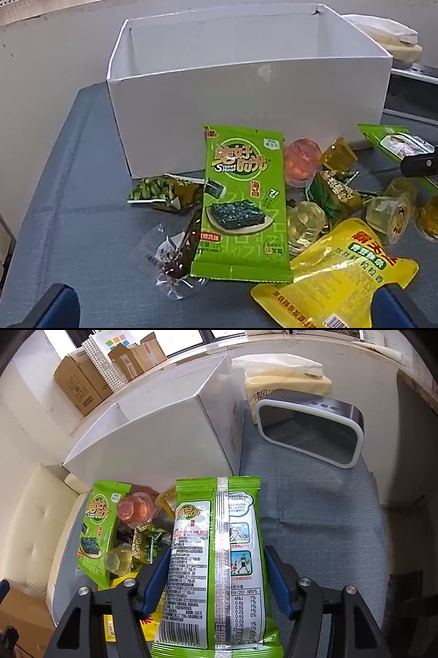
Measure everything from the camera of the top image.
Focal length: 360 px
1. What would you say the width of the green seaweed packet at [243, 206] is, in centimetres?
7
2. Checking: how far is the green seaweed packet at [243, 206] from my camera right now, in centimetres?
29
